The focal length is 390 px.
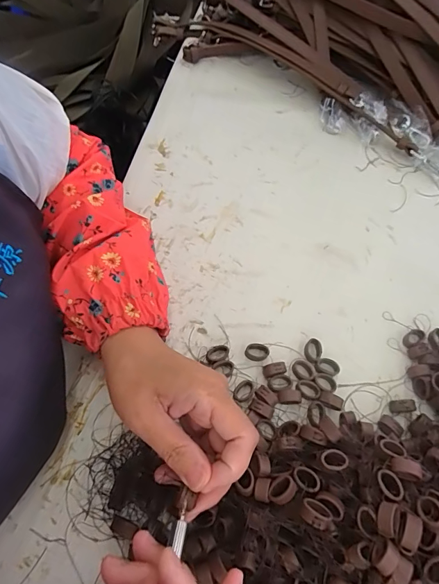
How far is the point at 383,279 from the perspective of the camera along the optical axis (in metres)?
0.414

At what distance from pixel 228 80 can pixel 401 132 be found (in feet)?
0.776

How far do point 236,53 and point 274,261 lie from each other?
32.7 centimetres

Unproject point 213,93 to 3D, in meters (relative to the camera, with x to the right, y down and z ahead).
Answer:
(-0.008, -0.260, 0.514)

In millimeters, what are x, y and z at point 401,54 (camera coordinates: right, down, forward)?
(226, -296, 489)

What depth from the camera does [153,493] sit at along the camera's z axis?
30.3cm

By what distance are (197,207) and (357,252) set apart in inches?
7.13

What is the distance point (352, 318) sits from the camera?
389mm

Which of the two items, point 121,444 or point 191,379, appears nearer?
point 191,379

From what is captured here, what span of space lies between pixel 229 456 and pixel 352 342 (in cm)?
19.3

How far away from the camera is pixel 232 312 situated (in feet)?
1.255

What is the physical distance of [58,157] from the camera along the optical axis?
31.7 cm

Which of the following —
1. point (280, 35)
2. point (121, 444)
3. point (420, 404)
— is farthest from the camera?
point (280, 35)

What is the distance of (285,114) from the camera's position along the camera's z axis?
1.658ft

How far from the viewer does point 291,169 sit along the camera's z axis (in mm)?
471

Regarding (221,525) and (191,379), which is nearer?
(191,379)

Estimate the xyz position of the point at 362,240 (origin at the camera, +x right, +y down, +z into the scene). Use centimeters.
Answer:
(15.8, -5.7, 43.4)

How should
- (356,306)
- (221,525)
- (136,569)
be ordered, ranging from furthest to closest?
(356,306) > (221,525) > (136,569)

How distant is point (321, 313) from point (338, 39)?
37.4 centimetres

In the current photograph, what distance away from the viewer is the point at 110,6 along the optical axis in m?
0.857

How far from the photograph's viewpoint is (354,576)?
25.7cm

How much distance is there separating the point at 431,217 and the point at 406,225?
3.6 centimetres

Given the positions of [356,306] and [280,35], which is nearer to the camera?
[356,306]
